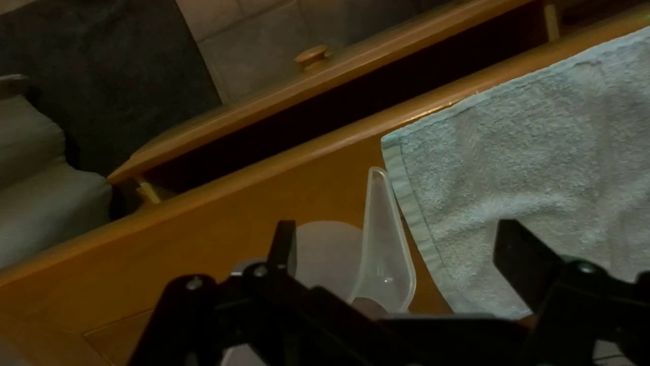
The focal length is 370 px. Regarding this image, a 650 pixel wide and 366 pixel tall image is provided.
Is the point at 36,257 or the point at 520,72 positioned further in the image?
the point at 36,257

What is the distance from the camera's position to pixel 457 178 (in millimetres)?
301

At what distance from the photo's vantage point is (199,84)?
1.098 metres

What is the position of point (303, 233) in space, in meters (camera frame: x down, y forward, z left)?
(0.041, 0.315, 0.021)

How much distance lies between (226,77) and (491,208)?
0.943m

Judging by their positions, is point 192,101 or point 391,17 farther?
point 192,101

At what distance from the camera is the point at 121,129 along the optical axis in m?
1.163

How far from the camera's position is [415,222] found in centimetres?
32.1

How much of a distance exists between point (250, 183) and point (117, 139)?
3.474 ft

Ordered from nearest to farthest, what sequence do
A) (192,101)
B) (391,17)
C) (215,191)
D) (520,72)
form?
(520,72) < (215,191) < (391,17) < (192,101)

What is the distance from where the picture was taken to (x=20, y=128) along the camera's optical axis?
102.9cm

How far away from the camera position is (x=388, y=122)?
29.6 cm

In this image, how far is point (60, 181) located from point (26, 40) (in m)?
0.424

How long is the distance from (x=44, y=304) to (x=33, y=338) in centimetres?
5.0

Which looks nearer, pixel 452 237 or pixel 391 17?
pixel 452 237

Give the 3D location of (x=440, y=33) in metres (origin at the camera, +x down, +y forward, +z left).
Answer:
(-0.149, 0.365, -0.110)

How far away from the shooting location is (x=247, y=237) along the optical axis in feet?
1.086

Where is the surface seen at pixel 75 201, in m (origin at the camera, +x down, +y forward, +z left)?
(0.045, 1.046, 0.709)

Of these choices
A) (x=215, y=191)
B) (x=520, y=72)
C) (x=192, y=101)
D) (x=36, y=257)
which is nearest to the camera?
(x=520, y=72)

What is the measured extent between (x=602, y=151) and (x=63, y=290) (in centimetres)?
49.0

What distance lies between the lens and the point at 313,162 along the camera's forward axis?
303mm

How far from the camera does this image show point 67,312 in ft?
1.217

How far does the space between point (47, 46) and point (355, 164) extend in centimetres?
122.1
